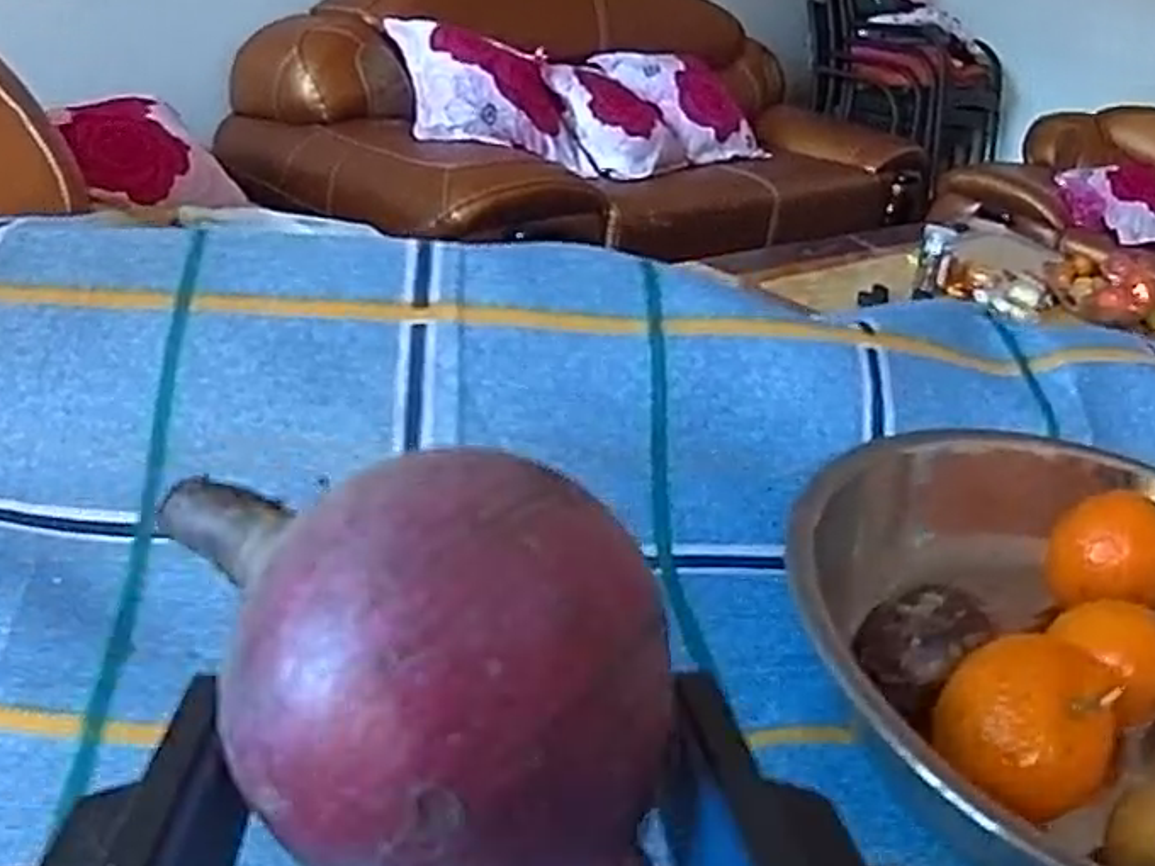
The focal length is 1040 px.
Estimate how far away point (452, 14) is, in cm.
264.4
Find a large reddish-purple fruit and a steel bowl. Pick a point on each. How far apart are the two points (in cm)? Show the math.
Large reddish-purple fruit: at (447, 668), depth ≈ 8.6 cm
Steel bowl: at (901, 513), depth ≈ 31.2 cm
Gap in the image plane ≈ 14.5 cm
Depth gap = 31.2 - 8.6 = 22.6 cm
Distance = √(gap in the image plane² + depth gap²) = √(14.5² + 22.6²) = 26.9 cm
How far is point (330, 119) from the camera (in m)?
2.39
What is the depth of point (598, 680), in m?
0.09
